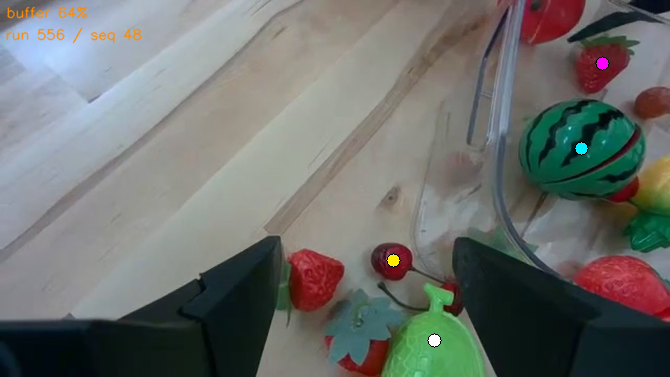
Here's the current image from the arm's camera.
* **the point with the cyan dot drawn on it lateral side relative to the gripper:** right
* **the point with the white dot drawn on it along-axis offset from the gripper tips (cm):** 3
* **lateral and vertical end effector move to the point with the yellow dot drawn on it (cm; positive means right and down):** [+2, +4]
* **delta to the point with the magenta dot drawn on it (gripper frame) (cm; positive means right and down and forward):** [+19, -6, +18]
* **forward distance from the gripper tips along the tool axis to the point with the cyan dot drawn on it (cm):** 9
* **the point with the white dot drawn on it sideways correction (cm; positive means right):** +4
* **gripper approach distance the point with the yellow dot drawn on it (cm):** 7
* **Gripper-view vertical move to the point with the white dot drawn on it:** down
